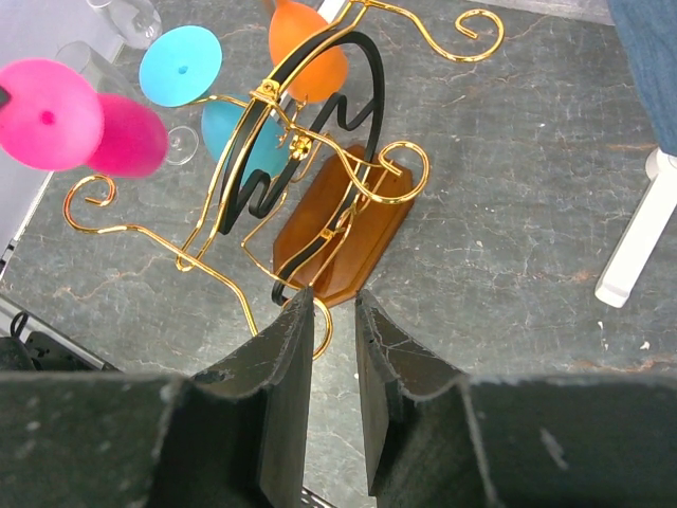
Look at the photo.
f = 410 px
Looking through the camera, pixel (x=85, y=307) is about 644 millimetres away.
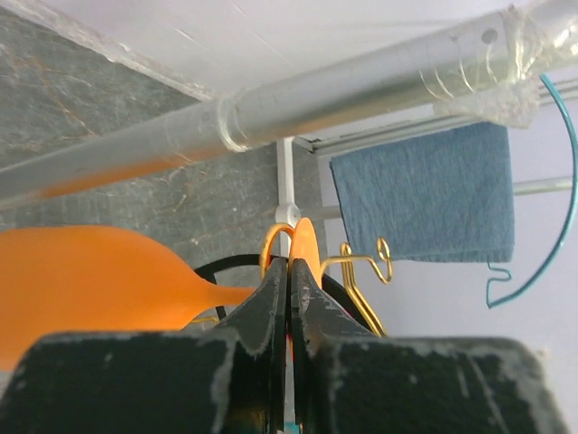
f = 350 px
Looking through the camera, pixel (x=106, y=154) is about 164 millimetres away.
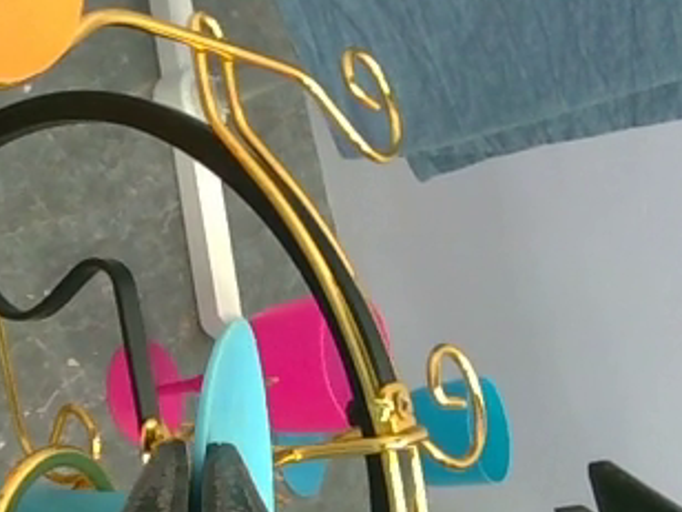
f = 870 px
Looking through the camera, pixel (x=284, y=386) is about 478 millimetres away.
